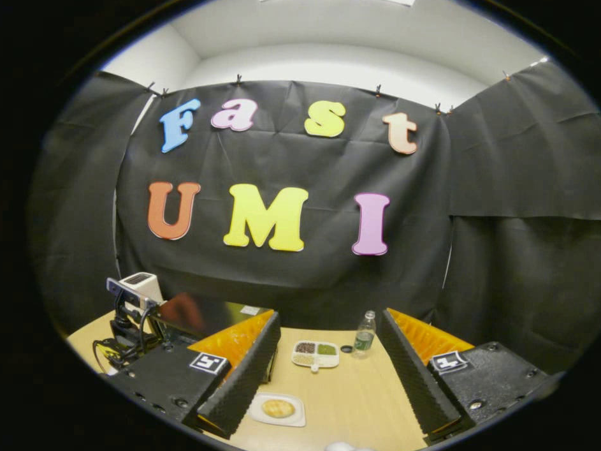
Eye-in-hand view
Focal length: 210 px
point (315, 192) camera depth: 88cm
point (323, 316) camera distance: 84cm
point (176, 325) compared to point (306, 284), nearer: Point (176, 325)
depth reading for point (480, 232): 63cm
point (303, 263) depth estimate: 86cm
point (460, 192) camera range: 76cm
